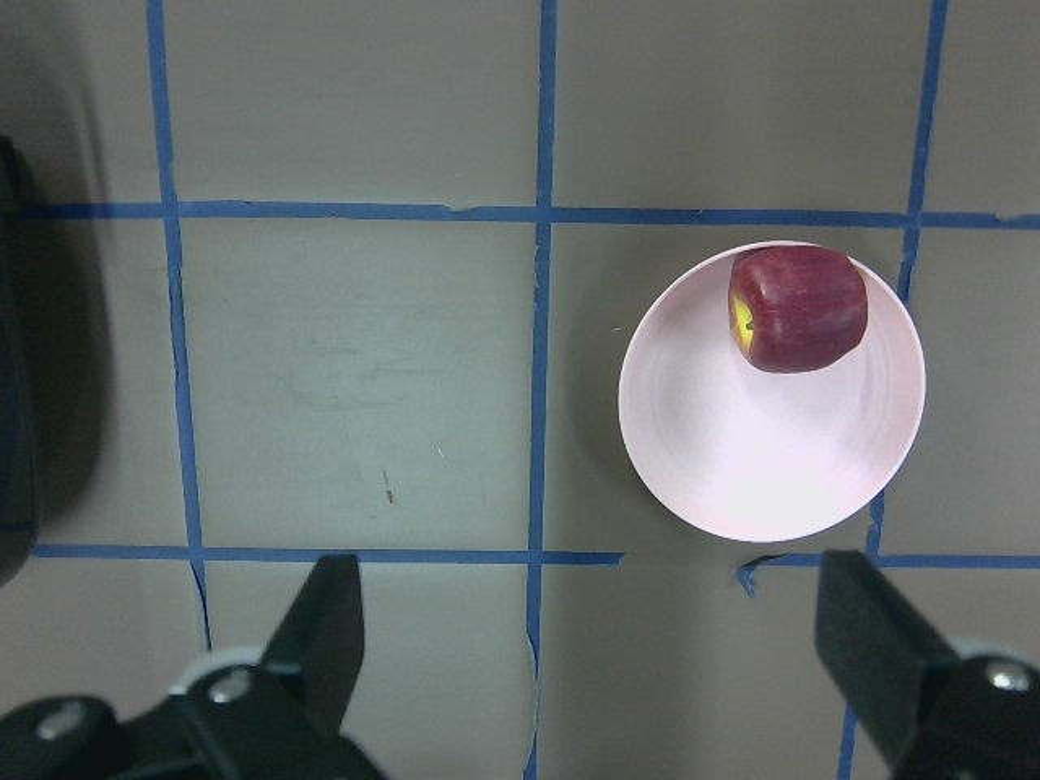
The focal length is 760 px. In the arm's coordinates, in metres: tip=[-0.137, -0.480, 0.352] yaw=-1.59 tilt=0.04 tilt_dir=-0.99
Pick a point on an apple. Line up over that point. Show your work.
Apple: at (797, 296)
Going straight down, the gripper lands at: (547, 348)
Gap right in the image: about 0.136 m
Gap up in the image: about 0.038 m
Image right, in the arm's axes = (cos(yaw), sin(yaw)) = (cos(-1.59), sin(-1.59)) = (-0.019, -1.000)
Image up, in the arm's axes = (-sin(yaw), cos(yaw)) = (1.000, -0.019)
Move = gap right * image right + gap up * image up = 0.136 * (-0.019, -1.000) + 0.038 * (1.000, -0.019) = (0.035, -0.137) m
Goal = tip + move = (-0.137, -0.480) + (0.035, -0.137) = (-0.102, -0.617) m
Distance to move = sqrt(0.035^2 + (-0.137)^2) = 0.141 m
Lined up already (within 0.02 m)? 0.141 >= 0.02, so no
